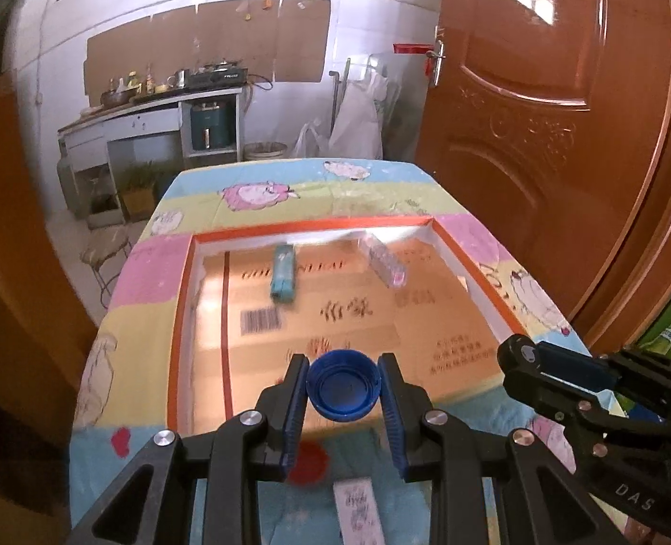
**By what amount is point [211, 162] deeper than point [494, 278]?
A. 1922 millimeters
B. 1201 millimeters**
B

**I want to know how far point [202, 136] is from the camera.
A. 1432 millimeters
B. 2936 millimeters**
A

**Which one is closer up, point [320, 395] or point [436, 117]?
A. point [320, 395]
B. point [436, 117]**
A

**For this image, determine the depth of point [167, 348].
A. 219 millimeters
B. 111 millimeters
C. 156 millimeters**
A

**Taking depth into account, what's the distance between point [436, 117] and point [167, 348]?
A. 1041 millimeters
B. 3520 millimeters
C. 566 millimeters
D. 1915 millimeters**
A

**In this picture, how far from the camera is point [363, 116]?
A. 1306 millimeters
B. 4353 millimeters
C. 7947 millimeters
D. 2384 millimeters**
A

